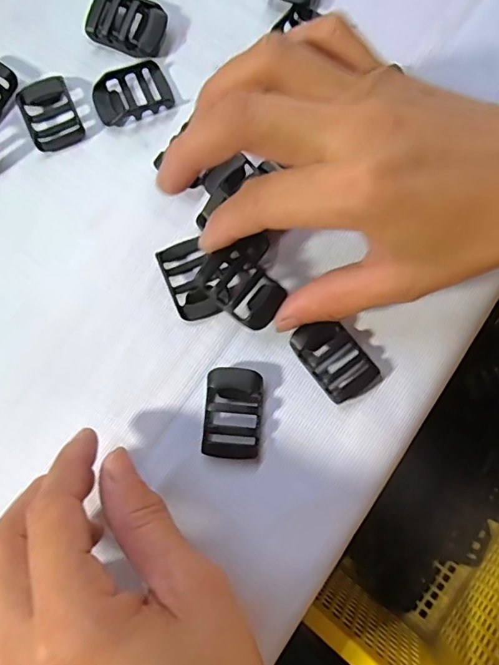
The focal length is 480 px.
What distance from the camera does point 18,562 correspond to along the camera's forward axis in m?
0.15

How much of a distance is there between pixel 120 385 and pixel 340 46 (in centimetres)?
16.4

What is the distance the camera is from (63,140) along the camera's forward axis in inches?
9.52

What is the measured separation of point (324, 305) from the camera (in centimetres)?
19.5

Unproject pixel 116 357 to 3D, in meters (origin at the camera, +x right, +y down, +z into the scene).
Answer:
(-0.062, 0.012, 0.226)

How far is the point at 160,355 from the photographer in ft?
0.73

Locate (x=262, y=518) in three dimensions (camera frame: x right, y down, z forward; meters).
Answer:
(0.005, 0.079, 0.206)

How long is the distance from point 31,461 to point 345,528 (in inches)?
5.55

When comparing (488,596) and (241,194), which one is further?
(488,596)

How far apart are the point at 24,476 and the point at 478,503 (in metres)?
0.32

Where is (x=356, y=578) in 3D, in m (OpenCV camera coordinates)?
(0.082, 0.188, 0.368)

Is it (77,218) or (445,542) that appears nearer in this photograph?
(77,218)

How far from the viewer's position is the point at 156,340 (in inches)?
8.87

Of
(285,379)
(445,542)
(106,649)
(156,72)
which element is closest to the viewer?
(106,649)

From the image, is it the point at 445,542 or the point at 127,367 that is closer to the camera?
the point at 127,367

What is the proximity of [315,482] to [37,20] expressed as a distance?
0.905ft

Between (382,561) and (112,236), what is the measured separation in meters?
0.31

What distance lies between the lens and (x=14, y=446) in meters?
0.22

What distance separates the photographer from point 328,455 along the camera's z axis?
212mm

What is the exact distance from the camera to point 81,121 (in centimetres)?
24.4

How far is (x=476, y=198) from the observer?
153 mm

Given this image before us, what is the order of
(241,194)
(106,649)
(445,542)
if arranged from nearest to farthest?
(106,649)
(241,194)
(445,542)

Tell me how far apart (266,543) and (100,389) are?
100 millimetres
